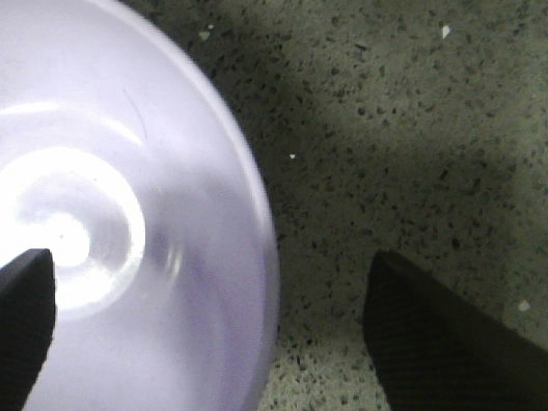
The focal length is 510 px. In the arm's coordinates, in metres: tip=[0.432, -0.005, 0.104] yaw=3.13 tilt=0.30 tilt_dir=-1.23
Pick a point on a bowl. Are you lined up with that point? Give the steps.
Bowl: at (91, 134)
Going straight down, the gripper lands at: (219, 274)
Gap right in the picture ≈ -0.041 m
Gap up in the picture ≈ 0.035 m
Picture right, in the arm's axes = (cos(yaw), sin(yaw)) = (cos(3.13), sin(3.13)) = (-1.000, 0.012)
Picture up, in the arm's axes = (-sin(yaw), cos(yaw)) = (-0.012, -1.000)
Move = gap right · picture right + gap up · picture up = -0.041 · (-1.000, 0.012) + 0.035 · (-0.012, -1.000) = (0.041, -0.035) m
New position = tip + move = (0.432, -0.005) + (0.041, -0.035) = (0.473, -0.040) m
Length of the move = √(0.041² + (-0.035)²) = 0.054 m
Lined up (within 0.02 m)? 0.054 ≥ 0.02, so no
